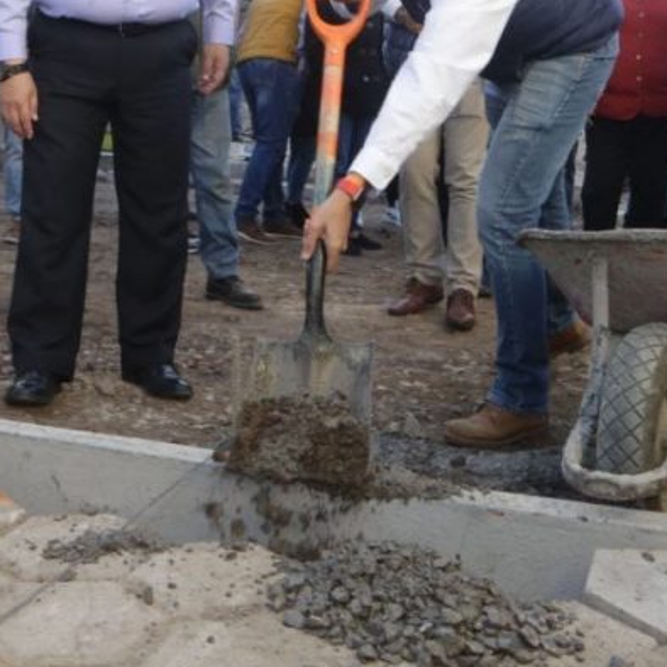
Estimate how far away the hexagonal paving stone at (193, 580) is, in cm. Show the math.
Edges: (127, 579), (275, 579)
Real size ≈ 28.7 cm
Size in the image = 275 - 127 = 148 px
Focal length ≈ 1250 px
Depth = focal length · real size / size in the image = 1250 · 28.7 / 148 = 242.4 cm
